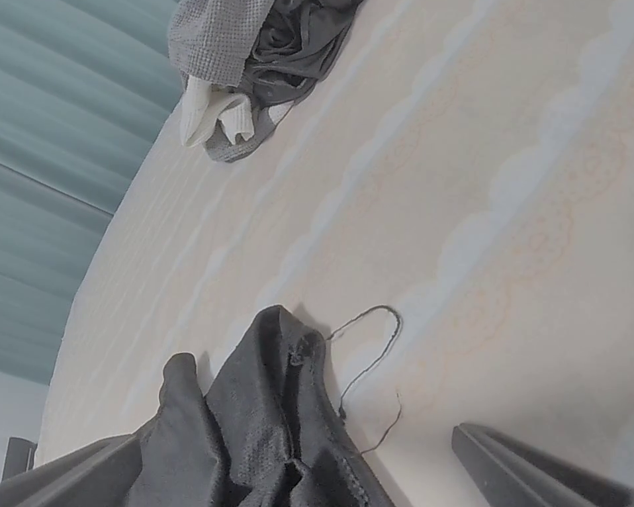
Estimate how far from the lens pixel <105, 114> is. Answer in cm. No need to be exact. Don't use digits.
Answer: One hundred twenty-seven centimetres.
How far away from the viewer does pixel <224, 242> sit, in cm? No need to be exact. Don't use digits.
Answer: Twenty-five centimetres.
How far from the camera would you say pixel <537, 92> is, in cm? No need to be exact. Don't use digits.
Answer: Eleven centimetres.
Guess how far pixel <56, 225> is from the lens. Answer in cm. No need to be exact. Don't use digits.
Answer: One hundred forty-four centimetres.
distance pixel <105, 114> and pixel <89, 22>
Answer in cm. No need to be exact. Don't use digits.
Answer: Thirty-nine centimetres.
